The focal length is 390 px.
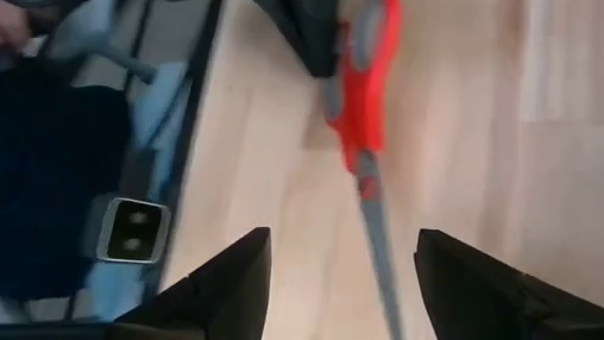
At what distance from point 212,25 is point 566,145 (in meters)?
0.274

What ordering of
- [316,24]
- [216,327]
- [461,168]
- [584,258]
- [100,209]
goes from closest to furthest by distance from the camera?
[216,327] → [584,258] → [461,168] → [316,24] → [100,209]

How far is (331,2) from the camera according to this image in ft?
0.706

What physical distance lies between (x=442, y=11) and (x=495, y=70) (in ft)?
0.165

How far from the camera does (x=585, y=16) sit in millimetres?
183

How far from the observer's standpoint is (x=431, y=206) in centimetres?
20.2

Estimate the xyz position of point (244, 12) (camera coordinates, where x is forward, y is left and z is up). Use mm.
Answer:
(312, 46, 126)

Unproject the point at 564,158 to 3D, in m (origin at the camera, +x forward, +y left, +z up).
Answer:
(0.175, -0.122, 0.005)

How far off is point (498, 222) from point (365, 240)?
69 mm

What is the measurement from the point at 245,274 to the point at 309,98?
196 mm

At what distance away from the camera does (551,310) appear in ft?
0.193

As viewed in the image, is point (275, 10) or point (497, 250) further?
point (275, 10)

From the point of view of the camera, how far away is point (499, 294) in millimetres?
65

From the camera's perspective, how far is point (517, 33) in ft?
0.650

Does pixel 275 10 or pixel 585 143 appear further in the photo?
pixel 275 10

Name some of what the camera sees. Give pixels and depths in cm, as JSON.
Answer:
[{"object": "blades", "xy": [382, 283], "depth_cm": 20.6}]

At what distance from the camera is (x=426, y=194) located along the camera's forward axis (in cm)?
20.5

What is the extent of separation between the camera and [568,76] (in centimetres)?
18.1
